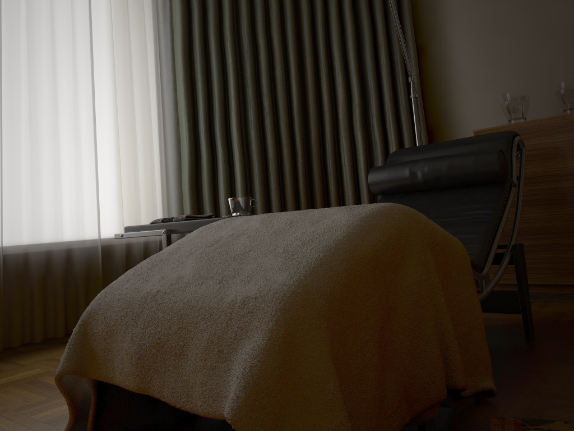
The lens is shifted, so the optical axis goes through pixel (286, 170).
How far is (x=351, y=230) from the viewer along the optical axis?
100 cm

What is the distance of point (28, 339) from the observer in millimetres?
2224

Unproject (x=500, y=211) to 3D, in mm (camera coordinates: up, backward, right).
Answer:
(-145, -1783, 768)

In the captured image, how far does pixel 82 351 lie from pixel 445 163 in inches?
57.8

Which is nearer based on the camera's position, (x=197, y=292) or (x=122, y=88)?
(x=197, y=292)

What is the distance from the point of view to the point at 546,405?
46.8 inches

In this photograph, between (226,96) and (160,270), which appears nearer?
(160,270)

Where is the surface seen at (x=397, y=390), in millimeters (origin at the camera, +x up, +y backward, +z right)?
(-440, -992, 221)

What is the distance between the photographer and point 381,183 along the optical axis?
2.15m

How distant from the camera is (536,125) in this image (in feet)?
8.11

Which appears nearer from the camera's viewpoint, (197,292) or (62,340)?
(197,292)

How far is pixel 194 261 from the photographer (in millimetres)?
1111

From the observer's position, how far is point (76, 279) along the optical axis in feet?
7.88

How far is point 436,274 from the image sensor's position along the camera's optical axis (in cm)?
116

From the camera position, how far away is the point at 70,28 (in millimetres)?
2540

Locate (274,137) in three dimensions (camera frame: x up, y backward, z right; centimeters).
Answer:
(20, -297, -8)

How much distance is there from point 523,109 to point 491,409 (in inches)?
73.4

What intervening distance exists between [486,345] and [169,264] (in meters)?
0.84

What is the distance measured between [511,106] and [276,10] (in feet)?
4.86

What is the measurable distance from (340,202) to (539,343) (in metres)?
1.54

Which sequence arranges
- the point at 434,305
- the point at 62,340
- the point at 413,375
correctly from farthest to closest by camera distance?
the point at 62,340
the point at 434,305
the point at 413,375

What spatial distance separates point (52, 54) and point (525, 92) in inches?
102

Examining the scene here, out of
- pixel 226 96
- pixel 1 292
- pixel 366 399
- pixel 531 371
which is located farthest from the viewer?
pixel 226 96
